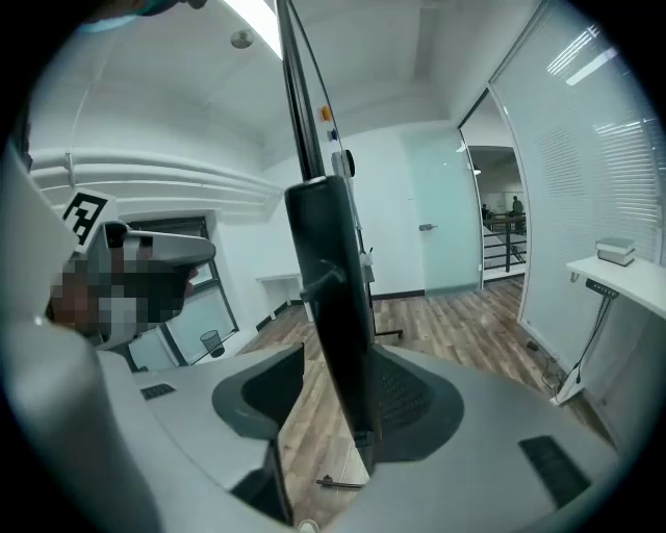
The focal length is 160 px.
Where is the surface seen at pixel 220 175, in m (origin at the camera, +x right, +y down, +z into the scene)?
(-1.243, -0.993, 1.346)

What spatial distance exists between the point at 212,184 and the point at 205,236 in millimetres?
724

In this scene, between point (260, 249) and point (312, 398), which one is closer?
point (312, 398)

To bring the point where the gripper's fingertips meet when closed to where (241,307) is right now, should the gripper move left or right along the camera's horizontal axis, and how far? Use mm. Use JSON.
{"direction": "left", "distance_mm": 1268}

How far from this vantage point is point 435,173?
1.695 m

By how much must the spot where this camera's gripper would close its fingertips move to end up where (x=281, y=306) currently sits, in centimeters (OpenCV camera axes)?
(-96.8, 69.0, 267.0)

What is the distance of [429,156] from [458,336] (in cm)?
219.9

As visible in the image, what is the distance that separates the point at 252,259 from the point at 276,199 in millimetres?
1120

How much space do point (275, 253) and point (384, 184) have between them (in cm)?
212.5

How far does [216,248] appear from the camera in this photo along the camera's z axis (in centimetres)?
180.5

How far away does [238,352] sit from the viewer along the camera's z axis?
173.7 centimetres

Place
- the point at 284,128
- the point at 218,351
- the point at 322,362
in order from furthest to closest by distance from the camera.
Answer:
the point at 284,128 → the point at 218,351 → the point at 322,362

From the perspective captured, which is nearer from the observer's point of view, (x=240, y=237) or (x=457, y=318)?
(x=457, y=318)

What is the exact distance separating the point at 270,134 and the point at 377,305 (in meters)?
3.582

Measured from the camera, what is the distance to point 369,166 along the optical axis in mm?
1948

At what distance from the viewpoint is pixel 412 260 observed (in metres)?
2.098

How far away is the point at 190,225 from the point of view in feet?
5.255

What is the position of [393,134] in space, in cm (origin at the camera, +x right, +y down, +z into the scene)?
(83.0, -183.3, 172.7)

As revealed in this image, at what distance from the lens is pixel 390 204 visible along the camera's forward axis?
6.571 ft

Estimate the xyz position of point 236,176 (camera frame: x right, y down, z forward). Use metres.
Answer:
(-1.144, -1.058, 1.522)

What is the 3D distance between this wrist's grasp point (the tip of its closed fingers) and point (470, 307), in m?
2.282

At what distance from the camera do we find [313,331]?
195.5 cm

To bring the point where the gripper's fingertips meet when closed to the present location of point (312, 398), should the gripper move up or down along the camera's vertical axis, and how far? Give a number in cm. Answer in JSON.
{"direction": "down", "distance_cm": 97.5}

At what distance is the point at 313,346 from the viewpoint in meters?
1.668

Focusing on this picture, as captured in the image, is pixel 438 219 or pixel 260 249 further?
pixel 260 249

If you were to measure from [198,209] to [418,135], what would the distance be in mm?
3029

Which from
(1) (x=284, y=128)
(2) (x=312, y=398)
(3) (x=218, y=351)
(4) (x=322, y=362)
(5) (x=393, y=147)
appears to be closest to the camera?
(2) (x=312, y=398)
